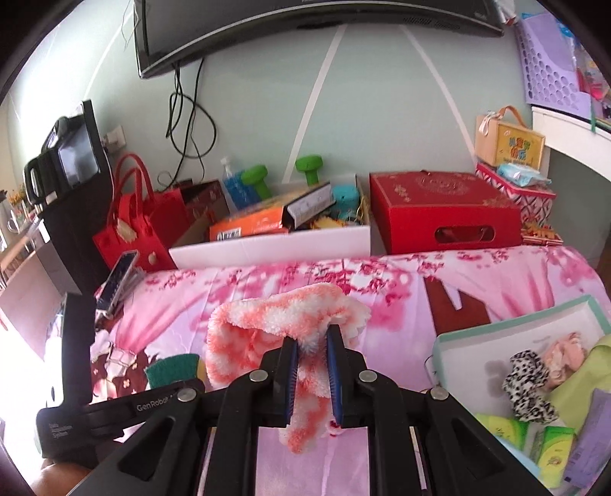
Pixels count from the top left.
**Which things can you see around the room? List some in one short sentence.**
I can see a wall-mounted screen, a red handbag, green dumbbells, a red box, a phone, a fluffy cloth and a purple basket.

**How far from the camera would you say the bedspread at pixel 420,290 is? A rough figure will do.**
29cm

**How far off is the red box at pixel 443,214 from whoever took this picture? A rough figure will do.**
38cm

**Tell me the distance from the camera to the white box at pixel 267,244. A rough figure will do.**
40cm

**Length of the straight line joining the white box at pixel 267,244 and the red box at pixel 443,214? A rough figure will do.**
33cm

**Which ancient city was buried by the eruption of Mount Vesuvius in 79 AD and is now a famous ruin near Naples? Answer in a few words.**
Pompeii

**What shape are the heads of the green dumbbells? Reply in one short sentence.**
The heads of the green dumbbells are rounded.

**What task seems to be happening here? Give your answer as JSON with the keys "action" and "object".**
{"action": "picking up or handling", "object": "fluffy pink and white cloth"}

